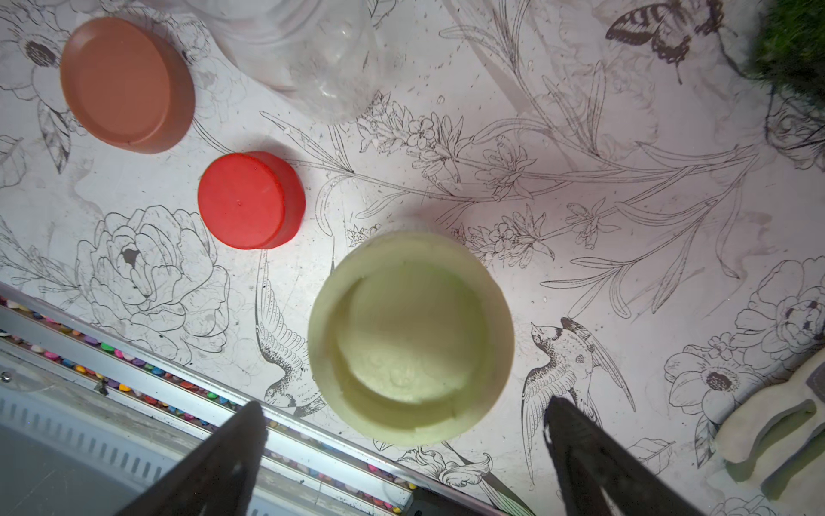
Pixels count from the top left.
Query: Using column numbers that increase to the right, is the column of the beige glove the smaller number compared with the brown lid @ <124, 74>?
Result: no
Query: Gripper's trailing side when heading for the emptied jar, camera view: left or right?
Result: right
Query: Assuming identical actual sizes, which would cover more pixels: the emptied jar or the beige glove?
Result: the emptied jar
Query: Pulled directly away from the camera, would the emptied jar lead the way ahead of the beige glove?
Result: no
Query: From the camera's viewpoint, should the emptied jar be moved right or left to close the sideways gap to the brown lid @ <124, 74>?
Result: left
Query: To keep the red lid @ <250, 192> in view, which half of the photo should you cover, the left or right?
Result: right
